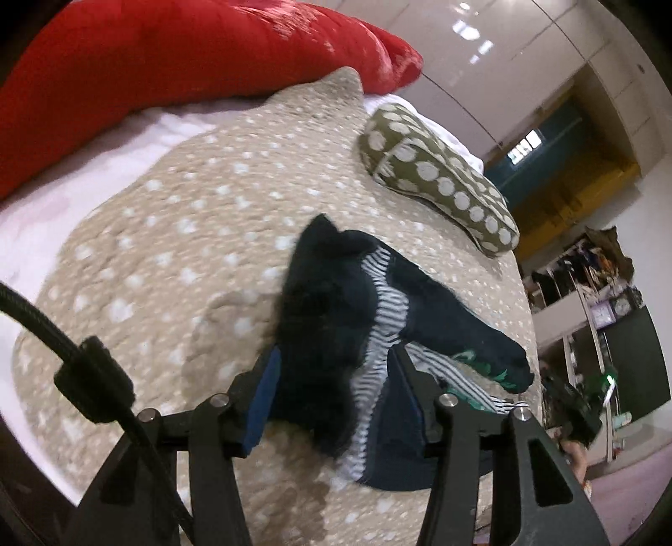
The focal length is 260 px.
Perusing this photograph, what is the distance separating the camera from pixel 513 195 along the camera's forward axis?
8.427 feet

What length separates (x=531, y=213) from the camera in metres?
2.285

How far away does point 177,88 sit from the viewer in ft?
0.680

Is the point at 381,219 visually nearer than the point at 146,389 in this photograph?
No

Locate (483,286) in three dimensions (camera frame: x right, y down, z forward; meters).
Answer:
(0.292, 0.008, 0.444)

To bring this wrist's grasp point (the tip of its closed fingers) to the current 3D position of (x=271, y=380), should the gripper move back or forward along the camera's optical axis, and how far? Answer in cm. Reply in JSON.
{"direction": "back", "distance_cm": 3.2}

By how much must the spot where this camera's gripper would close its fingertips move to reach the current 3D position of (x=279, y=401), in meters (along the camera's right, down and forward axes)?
(-0.036, 0.045, 0.027)

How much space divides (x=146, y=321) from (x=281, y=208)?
0.173 m

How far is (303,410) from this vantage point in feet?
0.526

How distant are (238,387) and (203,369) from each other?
8.9cm

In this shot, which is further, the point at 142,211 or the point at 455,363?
the point at 455,363

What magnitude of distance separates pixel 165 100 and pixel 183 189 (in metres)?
0.163

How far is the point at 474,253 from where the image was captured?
1.576 ft

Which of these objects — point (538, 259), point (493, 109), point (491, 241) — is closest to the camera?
point (491, 241)

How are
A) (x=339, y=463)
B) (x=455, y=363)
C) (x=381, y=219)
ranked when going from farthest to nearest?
1. (x=381, y=219)
2. (x=455, y=363)
3. (x=339, y=463)

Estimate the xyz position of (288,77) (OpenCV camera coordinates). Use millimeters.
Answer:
(-78, -348, 330)

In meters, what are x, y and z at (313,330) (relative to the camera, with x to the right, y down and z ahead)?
(-0.014, 0.033, 0.176)

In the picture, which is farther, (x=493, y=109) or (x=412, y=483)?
(x=493, y=109)

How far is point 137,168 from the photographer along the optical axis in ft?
0.607

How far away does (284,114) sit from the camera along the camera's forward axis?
36.0 centimetres

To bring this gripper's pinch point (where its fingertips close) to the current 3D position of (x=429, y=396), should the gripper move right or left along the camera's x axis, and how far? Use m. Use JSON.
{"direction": "right", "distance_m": 0.033}

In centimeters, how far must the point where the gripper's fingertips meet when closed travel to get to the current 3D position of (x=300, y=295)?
6.6

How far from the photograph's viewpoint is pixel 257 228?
0.762 ft

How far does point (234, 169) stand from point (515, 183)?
135.77 inches

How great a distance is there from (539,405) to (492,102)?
209.3cm

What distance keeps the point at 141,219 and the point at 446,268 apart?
402mm

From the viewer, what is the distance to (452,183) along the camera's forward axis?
0.398 meters
